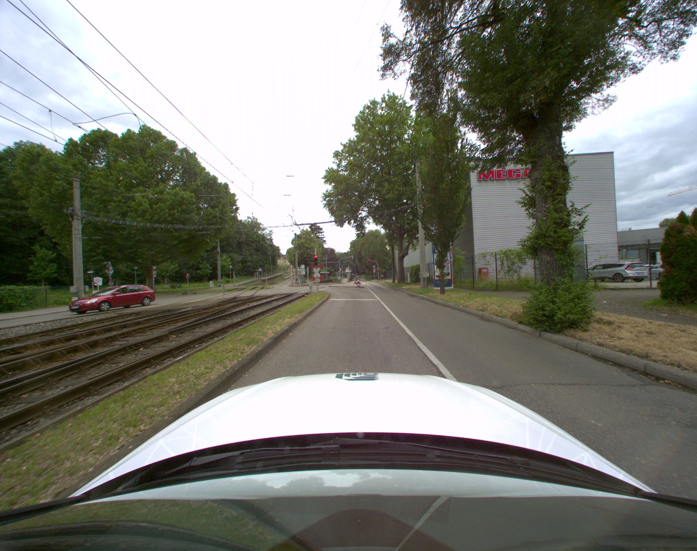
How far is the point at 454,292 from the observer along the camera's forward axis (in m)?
17.1

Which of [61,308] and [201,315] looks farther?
[61,308]

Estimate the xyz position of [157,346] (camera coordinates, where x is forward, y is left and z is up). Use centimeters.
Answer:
(673, 507, -184)

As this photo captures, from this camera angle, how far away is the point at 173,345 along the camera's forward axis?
5.87m

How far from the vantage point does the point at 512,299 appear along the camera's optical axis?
11.8m

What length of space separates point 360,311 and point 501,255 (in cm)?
1215

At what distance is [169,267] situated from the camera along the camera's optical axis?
5157cm

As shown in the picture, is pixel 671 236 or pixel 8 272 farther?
pixel 8 272

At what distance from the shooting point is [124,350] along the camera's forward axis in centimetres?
609

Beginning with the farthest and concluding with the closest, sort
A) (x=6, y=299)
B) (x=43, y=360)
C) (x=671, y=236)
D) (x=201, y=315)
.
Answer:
(x=6, y=299), (x=201, y=315), (x=671, y=236), (x=43, y=360)

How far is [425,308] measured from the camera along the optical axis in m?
11.8

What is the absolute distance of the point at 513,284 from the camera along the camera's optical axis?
17.3 metres

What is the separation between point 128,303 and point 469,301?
2061 cm

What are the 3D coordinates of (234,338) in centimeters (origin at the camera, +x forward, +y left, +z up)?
(603, 274, -146)

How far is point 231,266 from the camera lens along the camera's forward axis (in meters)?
69.0

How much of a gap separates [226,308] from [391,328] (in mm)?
11325

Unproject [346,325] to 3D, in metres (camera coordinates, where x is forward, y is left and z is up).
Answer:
(7.82, 0.20, -1.51)

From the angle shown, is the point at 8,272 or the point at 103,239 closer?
the point at 103,239

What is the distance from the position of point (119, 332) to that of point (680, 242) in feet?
57.8

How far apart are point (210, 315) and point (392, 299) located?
9.95 m

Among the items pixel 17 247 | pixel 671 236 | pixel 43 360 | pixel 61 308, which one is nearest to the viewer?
pixel 43 360

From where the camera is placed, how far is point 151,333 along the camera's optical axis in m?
8.53

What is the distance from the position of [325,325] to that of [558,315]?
18.8 feet
